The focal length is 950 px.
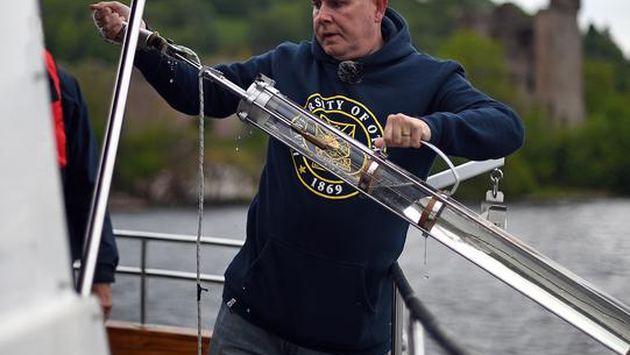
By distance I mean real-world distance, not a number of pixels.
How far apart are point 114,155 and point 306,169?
3.50ft

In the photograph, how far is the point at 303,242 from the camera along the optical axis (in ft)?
8.74

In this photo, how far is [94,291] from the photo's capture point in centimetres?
359

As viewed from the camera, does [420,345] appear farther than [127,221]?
No

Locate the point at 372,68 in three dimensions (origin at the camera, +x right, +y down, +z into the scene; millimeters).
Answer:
(167, -320, 2758)

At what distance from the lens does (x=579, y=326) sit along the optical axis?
2.38 metres

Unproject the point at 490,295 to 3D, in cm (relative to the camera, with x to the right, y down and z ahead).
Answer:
(829, 554, 4457)

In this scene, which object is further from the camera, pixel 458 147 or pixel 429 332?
pixel 458 147

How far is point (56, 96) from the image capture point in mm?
3231

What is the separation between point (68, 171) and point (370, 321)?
1347 mm

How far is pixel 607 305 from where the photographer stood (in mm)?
2411

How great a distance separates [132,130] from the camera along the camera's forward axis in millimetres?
78869

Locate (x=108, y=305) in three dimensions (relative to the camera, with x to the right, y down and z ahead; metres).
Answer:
(-0.78, 0.49, 3.62)

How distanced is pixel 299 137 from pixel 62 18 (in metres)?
81.5

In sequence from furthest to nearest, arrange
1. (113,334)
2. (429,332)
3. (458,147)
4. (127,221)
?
(127,221), (113,334), (458,147), (429,332)

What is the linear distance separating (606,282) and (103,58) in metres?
47.1

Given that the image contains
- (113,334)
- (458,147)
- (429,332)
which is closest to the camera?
(429,332)

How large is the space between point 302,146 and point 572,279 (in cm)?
79

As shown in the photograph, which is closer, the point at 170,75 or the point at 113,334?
the point at 170,75

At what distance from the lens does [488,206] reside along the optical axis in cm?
270

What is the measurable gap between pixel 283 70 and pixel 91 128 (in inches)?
37.7

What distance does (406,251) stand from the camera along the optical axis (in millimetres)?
54996

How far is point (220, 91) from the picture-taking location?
2929 mm
